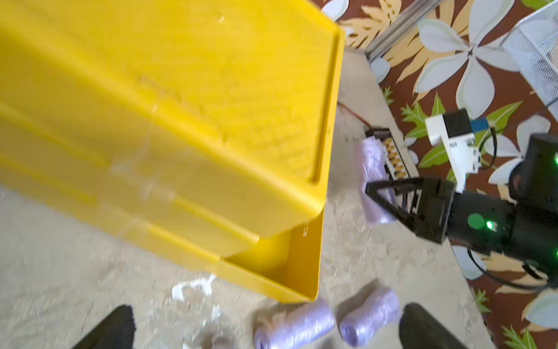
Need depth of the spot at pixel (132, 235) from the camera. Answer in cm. 29.0 cm.
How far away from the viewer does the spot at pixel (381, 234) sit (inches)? 21.7 in.
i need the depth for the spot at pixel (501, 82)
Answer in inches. 24.5 in.
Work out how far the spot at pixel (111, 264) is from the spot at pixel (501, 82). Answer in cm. 75.3 cm.
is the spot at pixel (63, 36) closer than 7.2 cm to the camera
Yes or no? No.
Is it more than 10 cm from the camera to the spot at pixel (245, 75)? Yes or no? Yes.
